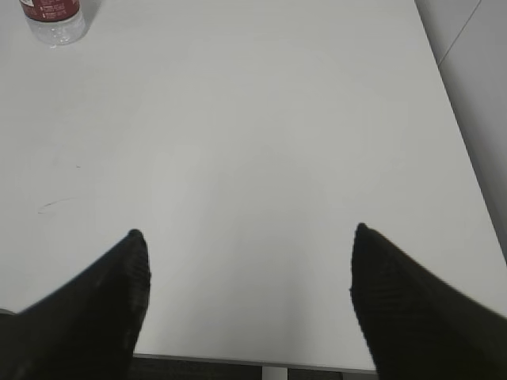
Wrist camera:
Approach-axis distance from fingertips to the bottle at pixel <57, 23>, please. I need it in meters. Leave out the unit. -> 0.391
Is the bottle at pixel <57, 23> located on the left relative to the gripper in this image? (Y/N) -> Y
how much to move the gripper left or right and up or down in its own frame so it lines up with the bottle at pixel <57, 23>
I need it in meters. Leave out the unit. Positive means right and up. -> (-0.216, 0.046)
